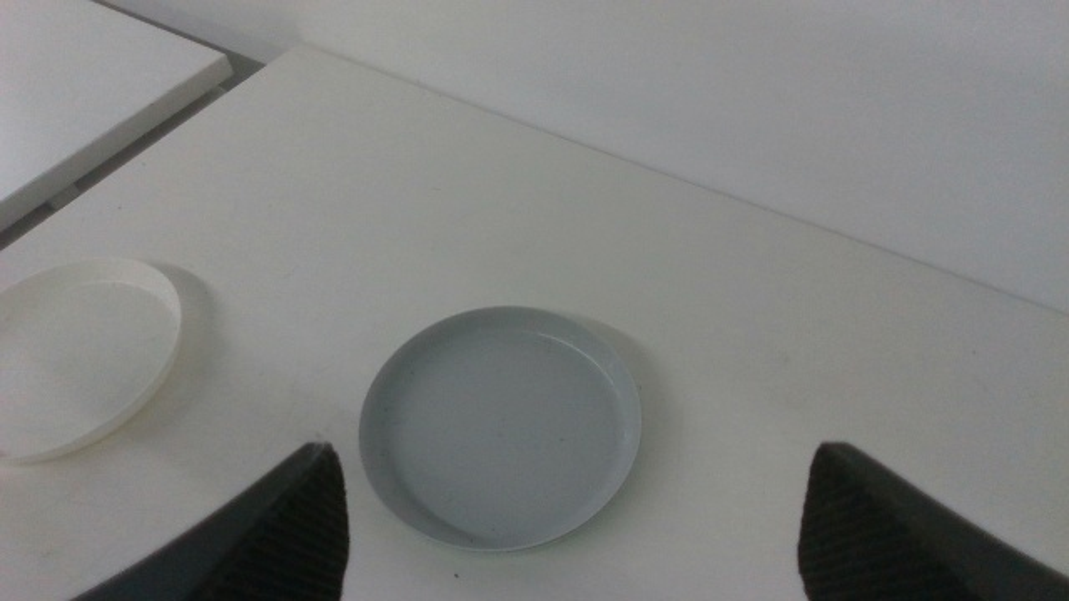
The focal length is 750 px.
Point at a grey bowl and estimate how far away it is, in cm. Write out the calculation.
Location: (503, 424)
Endpoints: (359, 428), (640, 428)
Span in pixels = 640 - 359 = 281 px
Actual span: about 18.8 cm
Distance from the camera = focal length * actual span / span in pixels = 750 * 18.8 / 281 = 50.2 cm
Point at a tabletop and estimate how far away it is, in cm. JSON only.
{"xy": [802, 384], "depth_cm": 53.1}
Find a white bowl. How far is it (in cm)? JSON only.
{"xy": [75, 354], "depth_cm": 58.1}
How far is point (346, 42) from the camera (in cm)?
81.6
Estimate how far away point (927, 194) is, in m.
0.56
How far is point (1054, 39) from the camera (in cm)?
44.0
